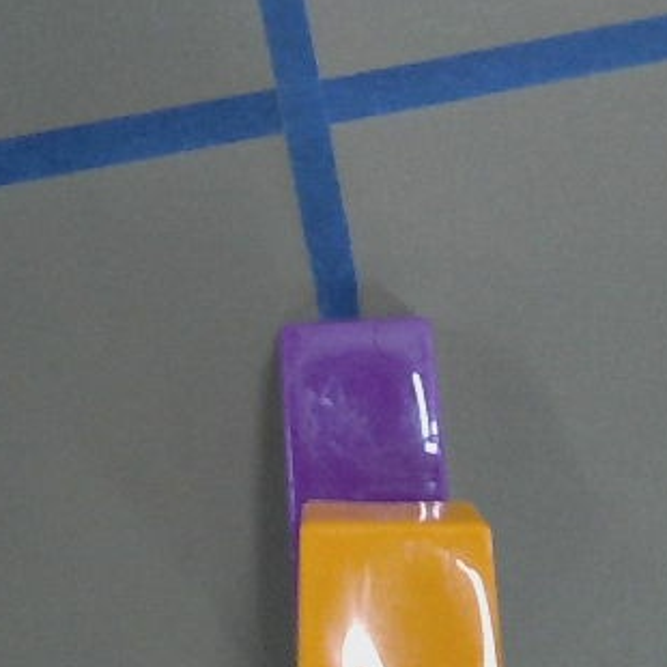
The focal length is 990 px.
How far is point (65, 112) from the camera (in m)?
0.22
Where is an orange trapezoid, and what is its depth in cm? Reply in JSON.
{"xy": [401, 650], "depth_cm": 15.7}
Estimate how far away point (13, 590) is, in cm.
22.3
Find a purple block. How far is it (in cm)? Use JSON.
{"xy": [362, 409], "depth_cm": 20.0}
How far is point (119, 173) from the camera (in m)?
0.22
